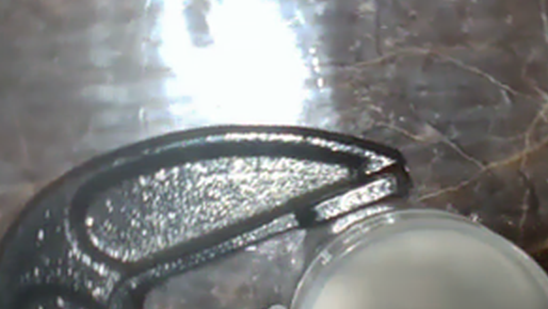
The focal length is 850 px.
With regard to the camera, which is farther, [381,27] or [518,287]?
[381,27]

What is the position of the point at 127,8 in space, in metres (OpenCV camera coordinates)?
(-0.048, -0.048, 0.277)

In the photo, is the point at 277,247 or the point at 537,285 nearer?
the point at 537,285

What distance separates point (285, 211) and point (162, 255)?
0.130 ft

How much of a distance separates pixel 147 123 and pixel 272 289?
67 mm

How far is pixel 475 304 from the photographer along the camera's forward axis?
0.210 metres

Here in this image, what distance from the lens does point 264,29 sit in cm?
27.7

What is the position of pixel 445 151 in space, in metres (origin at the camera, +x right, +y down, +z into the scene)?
(0.055, -0.001, 0.276)

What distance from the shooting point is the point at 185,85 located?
27.7 centimetres

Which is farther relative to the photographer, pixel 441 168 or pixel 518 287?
pixel 441 168

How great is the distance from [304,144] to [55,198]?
7.8cm

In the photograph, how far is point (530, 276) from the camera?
0.210 meters

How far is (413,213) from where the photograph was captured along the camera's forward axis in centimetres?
21.5

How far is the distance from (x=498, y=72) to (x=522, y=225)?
50mm

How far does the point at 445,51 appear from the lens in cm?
27.6

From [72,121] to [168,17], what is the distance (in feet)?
0.151

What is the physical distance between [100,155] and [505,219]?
0.428 feet

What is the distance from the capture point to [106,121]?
27.7 centimetres

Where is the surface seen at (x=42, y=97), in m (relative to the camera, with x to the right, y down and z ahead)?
(-0.076, -0.019, 0.278)

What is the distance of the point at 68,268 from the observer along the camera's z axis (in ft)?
0.854

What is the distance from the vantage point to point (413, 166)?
276mm
